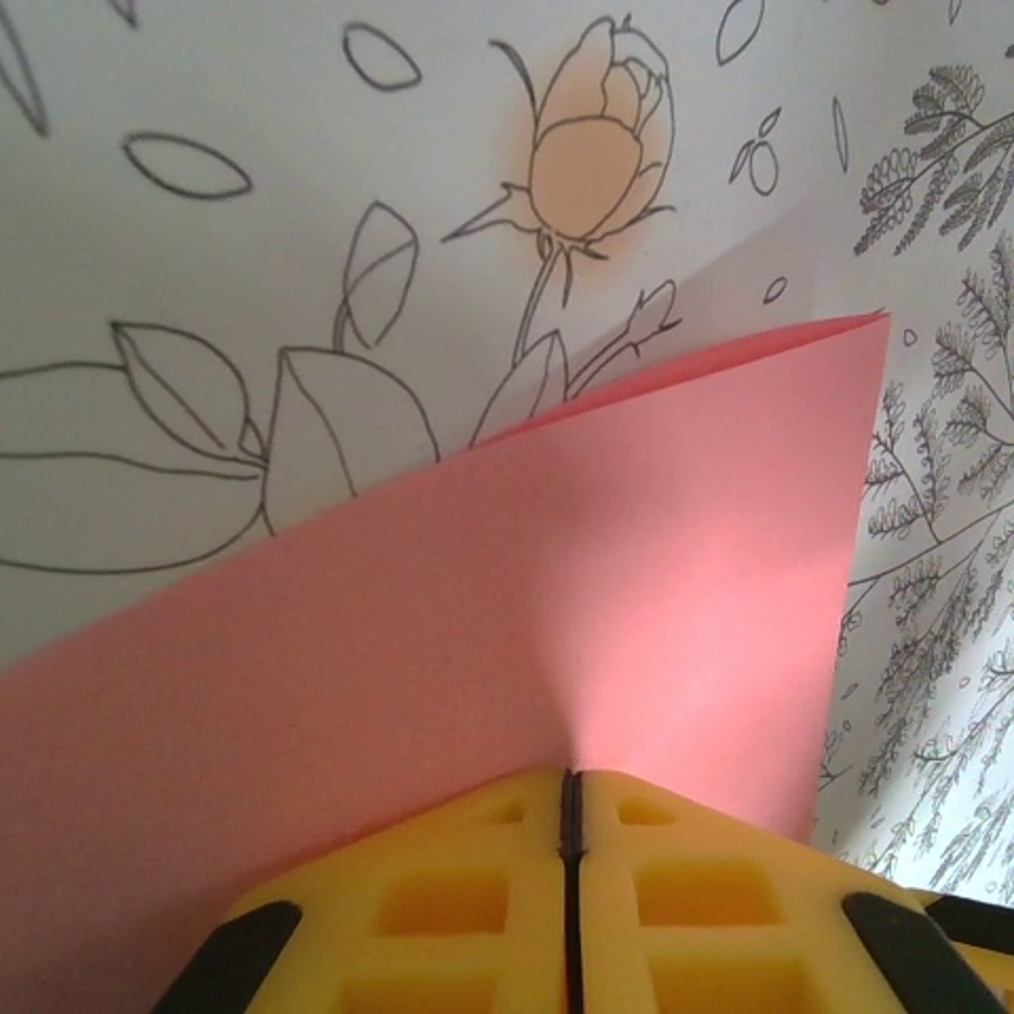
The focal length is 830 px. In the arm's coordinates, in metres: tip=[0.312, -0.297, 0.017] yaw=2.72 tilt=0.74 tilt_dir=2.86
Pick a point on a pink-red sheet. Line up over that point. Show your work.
Pink-red sheet: at (569, 594)
Spot straight below the gripper: (560, 802)
Gap right in the image ≈ -0.001 m
Gap up in the image ≈ 0.028 m
Image right, in the arm's axes = (cos(yaw), sin(yaw)) = (cos(2.72), sin(2.72)) = (-0.912, 0.409)
Image up, in the arm's axes = (-sin(yaw), cos(yaw)) = (-0.409, -0.912)
Move = gap right · image right + gap up · image up = -0.001 · (-0.912, 0.409) + 0.028 · (-0.409, -0.912) = (-0.011, -0.026) m
Target = tip + move = (0.312, -0.297) + (-0.011, -0.026) = (0.301, -0.323) m
Distance to move = √((-0.011)² + (-0.026)²) = 0.028 m
Lined up already (within 0.02 m)? 0.028 ≥ 0.02, so no
